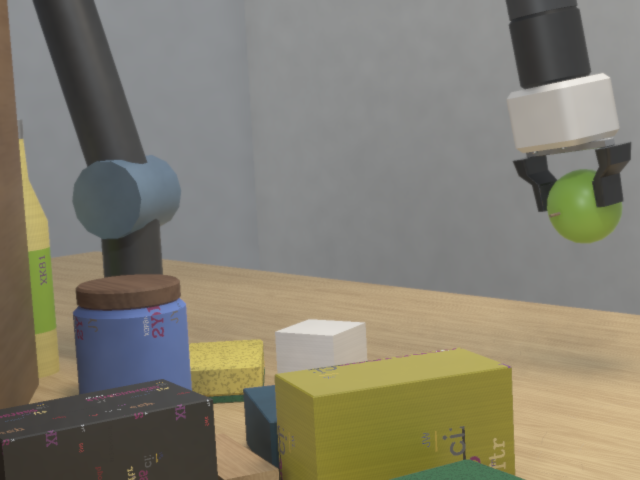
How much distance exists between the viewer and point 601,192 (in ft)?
3.16

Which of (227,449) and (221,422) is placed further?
(221,422)

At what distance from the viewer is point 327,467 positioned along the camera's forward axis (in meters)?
0.69

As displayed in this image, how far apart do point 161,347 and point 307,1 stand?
10.886 ft

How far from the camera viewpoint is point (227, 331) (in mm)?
1265

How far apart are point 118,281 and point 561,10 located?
40.6 centimetres

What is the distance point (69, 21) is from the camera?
1.12 metres

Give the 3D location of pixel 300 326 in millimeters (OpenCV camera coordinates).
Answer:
(-16, 70, 995)

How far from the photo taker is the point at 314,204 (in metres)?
4.20

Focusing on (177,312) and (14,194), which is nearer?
(177,312)

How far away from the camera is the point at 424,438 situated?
0.71 meters

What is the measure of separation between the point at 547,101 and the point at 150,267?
40.5 cm

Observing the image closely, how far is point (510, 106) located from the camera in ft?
3.29

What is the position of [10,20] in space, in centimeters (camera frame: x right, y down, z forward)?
(-98.9, -70.1, 390.3)

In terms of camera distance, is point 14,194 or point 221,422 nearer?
point 221,422

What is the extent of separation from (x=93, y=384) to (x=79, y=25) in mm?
383

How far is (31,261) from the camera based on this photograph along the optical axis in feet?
3.56
